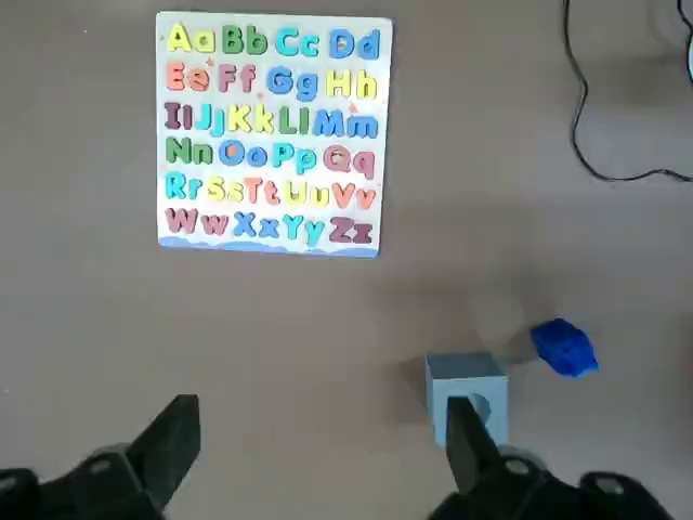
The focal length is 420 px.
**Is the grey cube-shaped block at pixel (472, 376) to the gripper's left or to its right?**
right

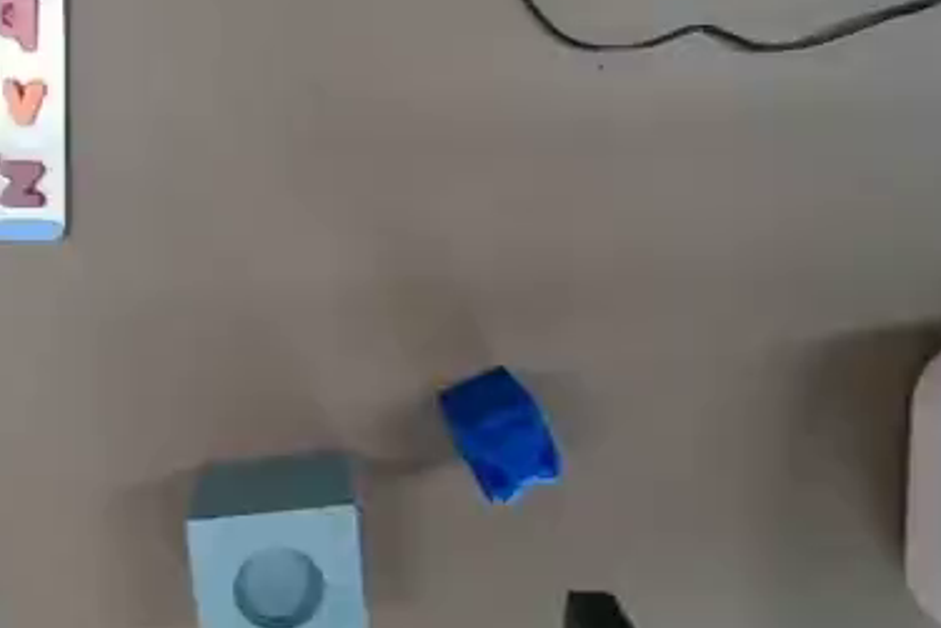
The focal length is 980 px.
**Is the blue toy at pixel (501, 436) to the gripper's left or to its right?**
right

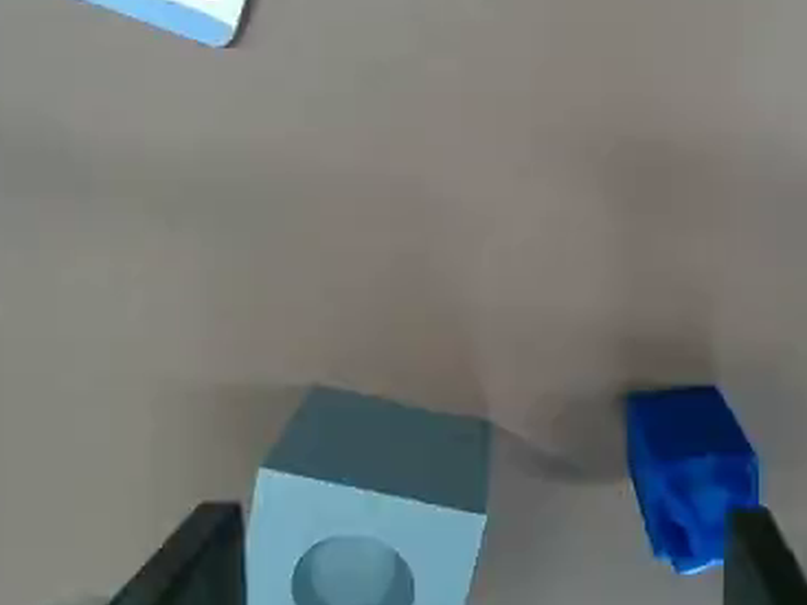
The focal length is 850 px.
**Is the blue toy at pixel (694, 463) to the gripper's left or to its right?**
right

